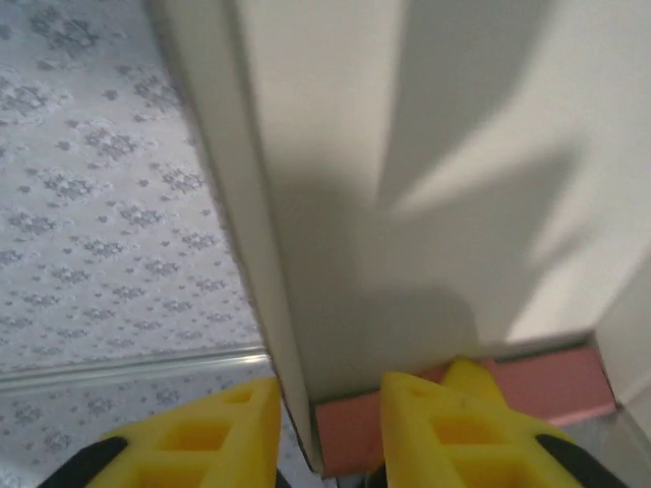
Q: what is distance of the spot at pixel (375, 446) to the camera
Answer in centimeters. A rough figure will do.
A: about 15 centimeters
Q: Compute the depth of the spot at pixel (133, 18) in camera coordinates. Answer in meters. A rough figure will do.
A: about 0.34 meters
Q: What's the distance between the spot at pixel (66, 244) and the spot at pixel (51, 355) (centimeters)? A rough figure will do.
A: about 36 centimeters
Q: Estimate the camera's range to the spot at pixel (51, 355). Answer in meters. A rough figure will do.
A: about 0.76 meters
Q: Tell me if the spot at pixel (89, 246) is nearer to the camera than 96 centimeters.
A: yep
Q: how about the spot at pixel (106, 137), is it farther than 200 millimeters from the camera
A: yep
